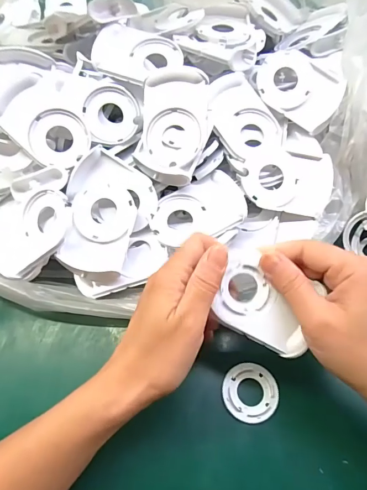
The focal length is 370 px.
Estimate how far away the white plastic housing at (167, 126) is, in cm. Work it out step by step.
Edge pixels: (184, 65), (166, 185)
Physical size ≈ 10.9 cm
Size in the image = √((184 - 166)² + (185 - 65)²) = 121 px
Distance = focal length × physical size / size in the image = 370 × 10.9 / 121 = 33.3 cm
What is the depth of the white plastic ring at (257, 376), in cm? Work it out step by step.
Edge pixels: (250, 362), (250, 424)
Physical size ≈ 5.0 cm
Size in the image = 424 - 362 = 62 px
Distance = focal length × physical size / size in the image = 370 × 5.0 / 62 = 29.8 cm
